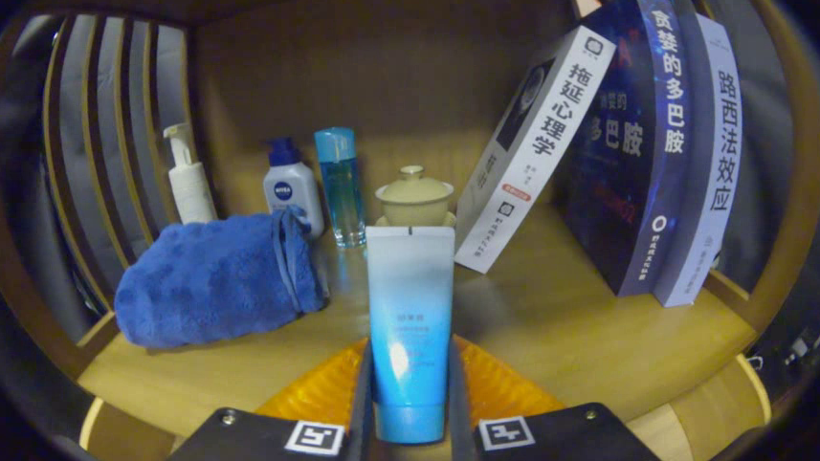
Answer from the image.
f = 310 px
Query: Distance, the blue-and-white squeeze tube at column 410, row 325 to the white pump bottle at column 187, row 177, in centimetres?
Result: 31.6 cm
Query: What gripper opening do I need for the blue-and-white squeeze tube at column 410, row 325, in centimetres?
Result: 3.3 cm
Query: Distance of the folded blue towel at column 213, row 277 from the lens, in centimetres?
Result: 17.7 cm
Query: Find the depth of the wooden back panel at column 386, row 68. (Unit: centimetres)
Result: 34.3 cm
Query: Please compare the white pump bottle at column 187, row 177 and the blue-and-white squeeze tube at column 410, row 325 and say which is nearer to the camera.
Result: the blue-and-white squeeze tube
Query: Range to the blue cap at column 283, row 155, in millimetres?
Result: 323 mm
